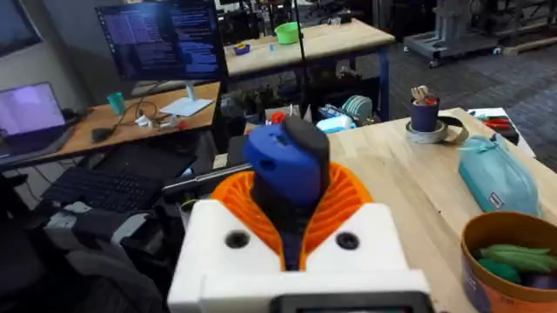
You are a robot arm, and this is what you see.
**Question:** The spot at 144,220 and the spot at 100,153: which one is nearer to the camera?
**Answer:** the spot at 144,220

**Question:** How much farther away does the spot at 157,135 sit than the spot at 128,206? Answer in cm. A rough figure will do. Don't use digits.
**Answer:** fifty-eight centimetres

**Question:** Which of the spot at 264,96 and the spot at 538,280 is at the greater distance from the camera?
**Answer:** the spot at 264,96

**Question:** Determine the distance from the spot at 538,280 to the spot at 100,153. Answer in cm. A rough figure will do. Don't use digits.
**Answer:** one hundred fifty centimetres

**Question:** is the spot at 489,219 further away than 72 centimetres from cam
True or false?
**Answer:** false

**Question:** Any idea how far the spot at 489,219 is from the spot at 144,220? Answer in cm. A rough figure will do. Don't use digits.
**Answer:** fifty-one centimetres

